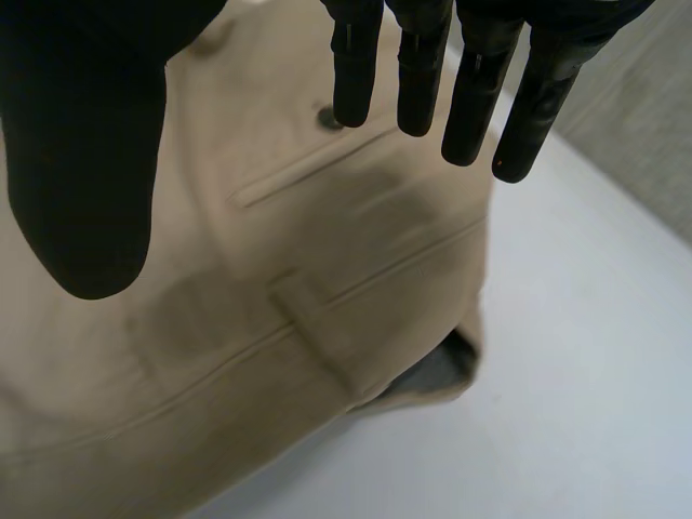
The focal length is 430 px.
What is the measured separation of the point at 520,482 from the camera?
0.19 meters

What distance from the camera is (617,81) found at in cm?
58.3

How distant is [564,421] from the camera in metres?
0.23

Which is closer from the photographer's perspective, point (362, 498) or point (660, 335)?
point (362, 498)

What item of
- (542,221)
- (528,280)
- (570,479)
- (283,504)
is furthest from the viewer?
(542,221)

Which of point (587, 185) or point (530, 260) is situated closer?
point (530, 260)

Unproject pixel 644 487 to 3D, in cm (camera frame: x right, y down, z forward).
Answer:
(16.2, 12.4, 22.6)

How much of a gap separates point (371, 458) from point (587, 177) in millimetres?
545

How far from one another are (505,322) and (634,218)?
0.39m

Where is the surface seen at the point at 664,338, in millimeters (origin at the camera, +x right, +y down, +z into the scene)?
(265, 68, 347)

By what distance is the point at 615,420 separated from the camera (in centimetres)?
25.2

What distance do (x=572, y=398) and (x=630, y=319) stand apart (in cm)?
14.2

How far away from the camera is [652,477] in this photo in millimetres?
233

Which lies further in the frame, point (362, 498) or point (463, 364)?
point (463, 364)

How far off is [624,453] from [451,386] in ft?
0.37

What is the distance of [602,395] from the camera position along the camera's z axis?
261 mm

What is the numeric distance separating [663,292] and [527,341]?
9.82 inches

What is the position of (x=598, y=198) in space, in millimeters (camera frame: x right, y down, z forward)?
(321, -72, 530)

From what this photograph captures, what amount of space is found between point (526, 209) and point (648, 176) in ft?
1.02

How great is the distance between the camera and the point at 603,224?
1.552 feet

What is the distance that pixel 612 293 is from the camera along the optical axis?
0.36 m

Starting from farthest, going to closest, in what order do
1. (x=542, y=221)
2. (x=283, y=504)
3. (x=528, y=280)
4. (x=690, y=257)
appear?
(x=690, y=257), (x=542, y=221), (x=528, y=280), (x=283, y=504)

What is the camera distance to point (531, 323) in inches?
10.97
